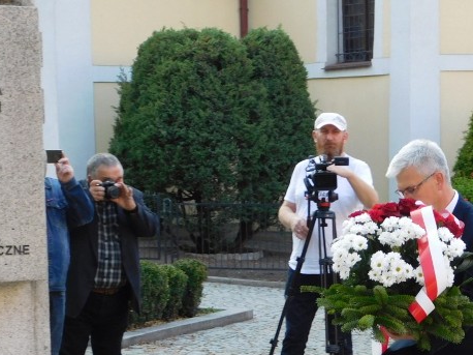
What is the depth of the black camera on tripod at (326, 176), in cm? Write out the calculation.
Edge pixels: (309, 164), (348, 164)
True size ≈ 23.1 cm
Size in pixels = 348 - 309 = 39 px
Focal length ≈ 1330 px
Distance = focal length * true size / size in pixels = 1330 * 23.1 / 39 = 787.8 cm
